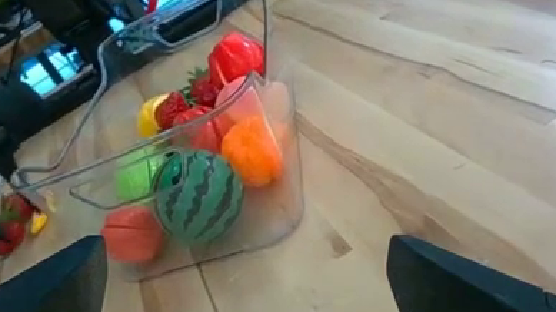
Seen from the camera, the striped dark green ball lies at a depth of 28.7 centimetres.
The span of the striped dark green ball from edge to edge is 5.8 centimetres.
